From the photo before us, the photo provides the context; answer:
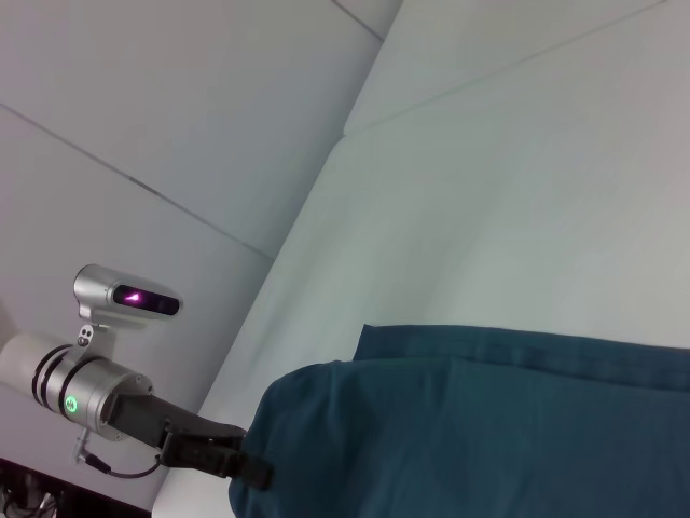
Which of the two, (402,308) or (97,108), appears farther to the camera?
(97,108)

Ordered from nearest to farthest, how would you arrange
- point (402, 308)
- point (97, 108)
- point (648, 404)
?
1. point (648, 404)
2. point (402, 308)
3. point (97, 108)

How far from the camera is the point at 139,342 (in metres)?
1.086

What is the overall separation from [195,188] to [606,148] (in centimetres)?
76.6

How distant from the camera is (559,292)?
1.418 ft

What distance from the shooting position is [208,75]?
1066mm

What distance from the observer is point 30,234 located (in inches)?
39.68

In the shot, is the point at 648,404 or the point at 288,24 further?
the point at 288,24

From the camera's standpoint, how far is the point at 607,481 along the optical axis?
0.328 m

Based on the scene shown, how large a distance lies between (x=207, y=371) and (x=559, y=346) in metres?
0.831

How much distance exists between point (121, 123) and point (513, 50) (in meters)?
0.644

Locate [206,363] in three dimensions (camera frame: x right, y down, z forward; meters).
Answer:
(-0.249, 0.173, 1.130)

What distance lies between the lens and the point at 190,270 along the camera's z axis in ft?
3.630

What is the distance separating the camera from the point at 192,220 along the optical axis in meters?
1.096

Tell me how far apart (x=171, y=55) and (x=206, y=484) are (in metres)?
0.651

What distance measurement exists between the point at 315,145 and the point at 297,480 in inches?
28.38

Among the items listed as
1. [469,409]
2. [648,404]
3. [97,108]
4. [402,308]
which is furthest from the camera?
[97,108]

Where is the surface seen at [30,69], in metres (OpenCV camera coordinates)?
(-0.475, -0.287, 0.978)

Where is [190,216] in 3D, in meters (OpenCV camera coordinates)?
(-0.268, -0.078, 1.090)

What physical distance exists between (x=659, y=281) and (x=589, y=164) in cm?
13.0

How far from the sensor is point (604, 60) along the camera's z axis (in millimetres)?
518

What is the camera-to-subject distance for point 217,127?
108.5cm

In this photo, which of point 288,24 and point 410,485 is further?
point 288,24
